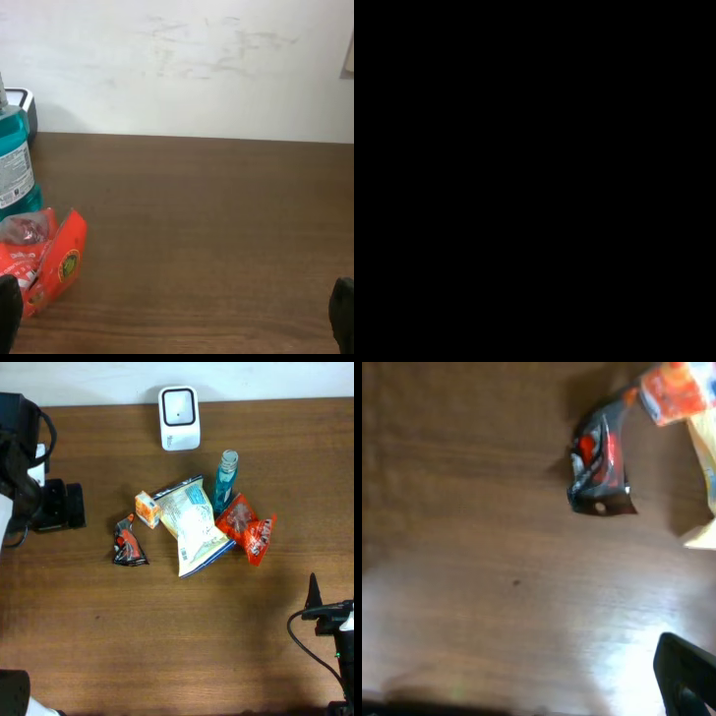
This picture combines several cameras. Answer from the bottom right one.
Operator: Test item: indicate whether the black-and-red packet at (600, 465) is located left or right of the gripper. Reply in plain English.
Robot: Going by the photo, right.
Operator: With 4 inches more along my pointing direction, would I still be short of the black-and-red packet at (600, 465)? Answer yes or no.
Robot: Yes.
